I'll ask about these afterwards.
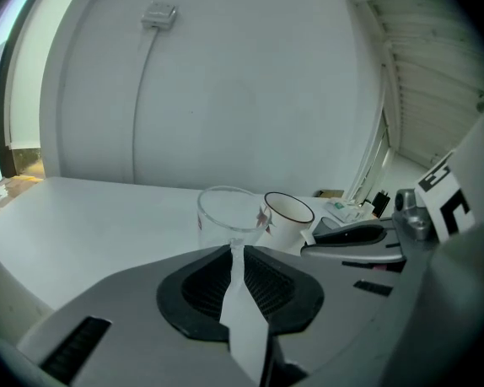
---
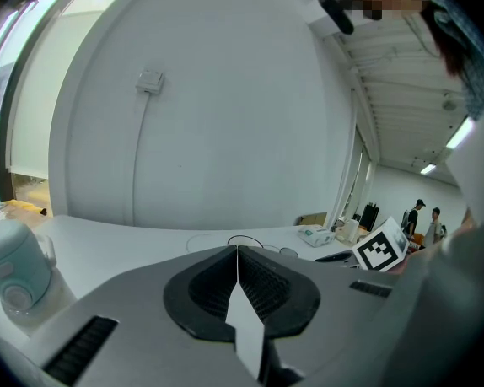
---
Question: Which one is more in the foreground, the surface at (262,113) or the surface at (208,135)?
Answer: The surface at (208,135)

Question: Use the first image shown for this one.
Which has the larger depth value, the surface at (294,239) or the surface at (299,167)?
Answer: The surface at (299,167)

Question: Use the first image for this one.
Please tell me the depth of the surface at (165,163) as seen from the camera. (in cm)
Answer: About 36.4 cm

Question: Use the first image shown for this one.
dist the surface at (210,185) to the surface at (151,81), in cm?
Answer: About 39.1 cm

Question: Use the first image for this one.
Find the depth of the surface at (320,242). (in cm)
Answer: About 13.7 cm

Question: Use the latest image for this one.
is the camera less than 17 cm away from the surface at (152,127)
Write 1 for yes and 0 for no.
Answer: 0

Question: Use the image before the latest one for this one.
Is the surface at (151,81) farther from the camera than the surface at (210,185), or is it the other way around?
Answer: The surface at (210,185)

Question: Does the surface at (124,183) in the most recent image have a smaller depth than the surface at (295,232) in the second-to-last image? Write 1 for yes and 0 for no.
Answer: 0

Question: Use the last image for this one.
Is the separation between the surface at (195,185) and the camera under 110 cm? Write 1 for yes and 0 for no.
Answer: 1

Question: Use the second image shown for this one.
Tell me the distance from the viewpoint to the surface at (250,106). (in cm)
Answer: About 50.7 cm

